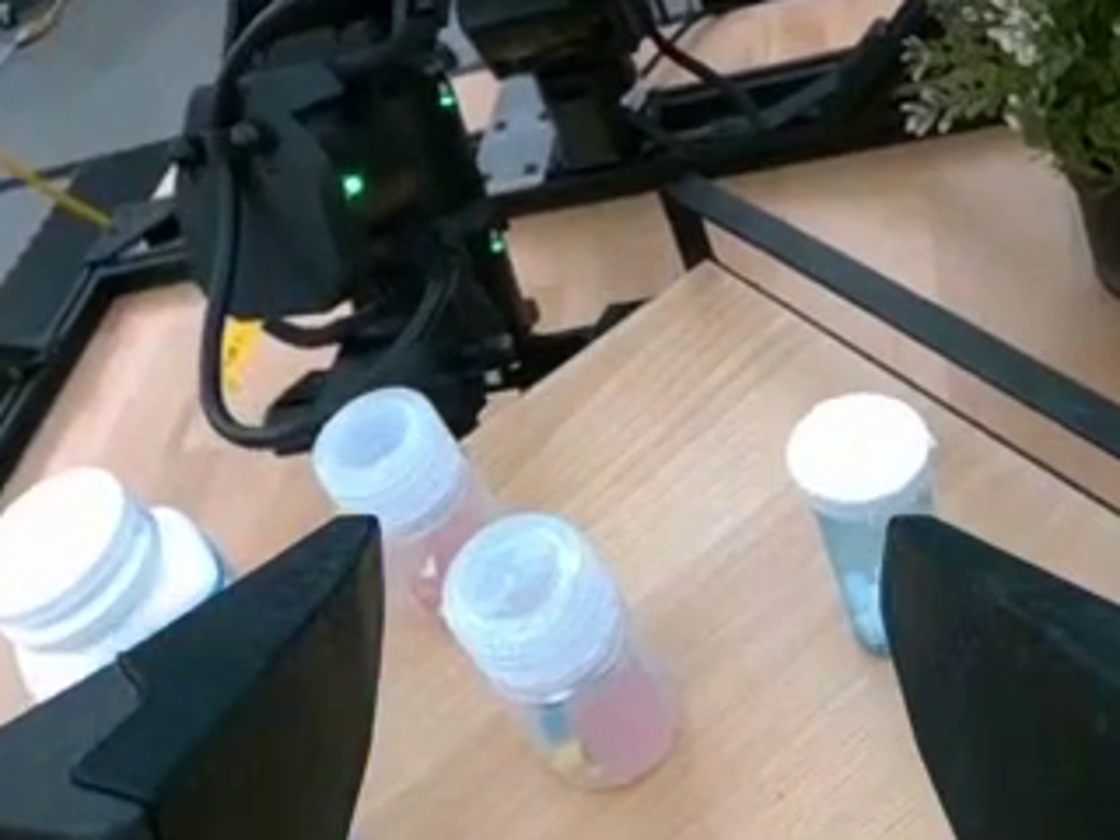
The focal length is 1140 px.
Query: Teleop here, how wide is the white cap at (x=537, y=607) so I can set the jaws? (Unit: centimeters) Number only.
Result: 3.2
Query: depth from camera for the small blue bottle at (x=862, y=442)
(Unit: centimeters) Number only.
Result: 21.5
Query: Now find how far the small blue bottle at (x=862, y=442) is from the white cap at (x=537, y=607). (Unit: centimeters) Number only.
Result: 7.0
